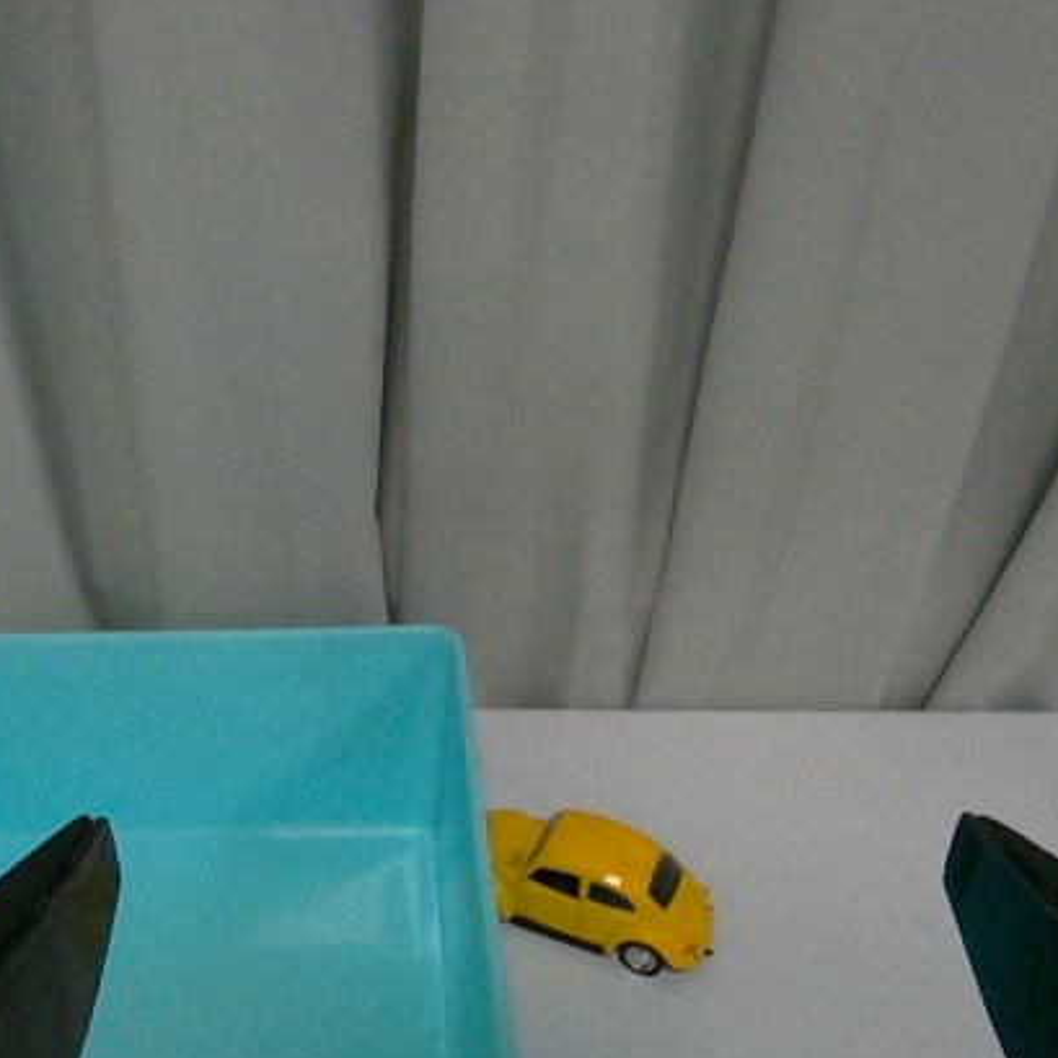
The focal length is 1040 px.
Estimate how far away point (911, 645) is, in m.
0.52
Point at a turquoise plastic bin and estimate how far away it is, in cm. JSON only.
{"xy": [301, 1046], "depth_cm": 36.5}
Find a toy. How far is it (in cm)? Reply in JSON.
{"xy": [583, 878], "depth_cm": 38.9}
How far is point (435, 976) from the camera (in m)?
0.39
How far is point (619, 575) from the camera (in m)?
0.49
